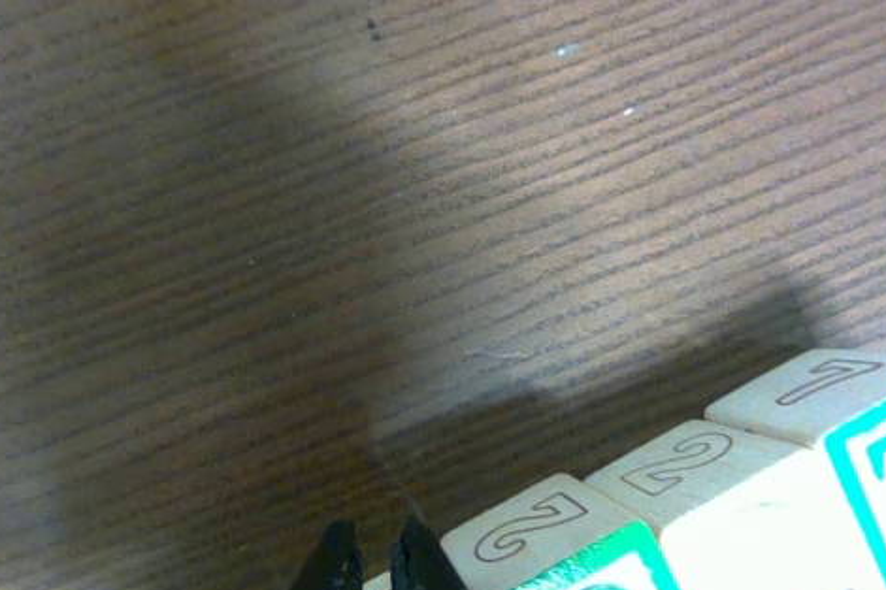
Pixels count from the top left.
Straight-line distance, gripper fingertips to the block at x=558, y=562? The block at x=558, y=562 is 3 centimeters away.
